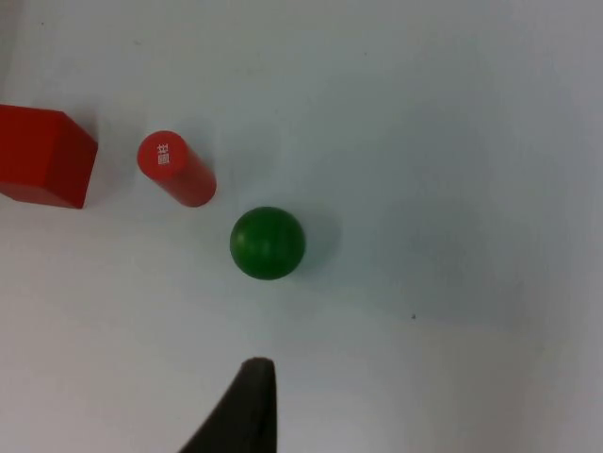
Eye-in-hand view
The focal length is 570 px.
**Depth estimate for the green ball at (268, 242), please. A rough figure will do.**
Roughly 32 cm from the viewpoint.

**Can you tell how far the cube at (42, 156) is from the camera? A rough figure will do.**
The camera is 34 cm from the cube at (42, 156).

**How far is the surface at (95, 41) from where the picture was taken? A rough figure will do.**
It's roughly 41 cm from the lens.

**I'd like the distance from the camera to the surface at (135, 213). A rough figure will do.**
The camera is 38 cm from the surface at (135, 213).

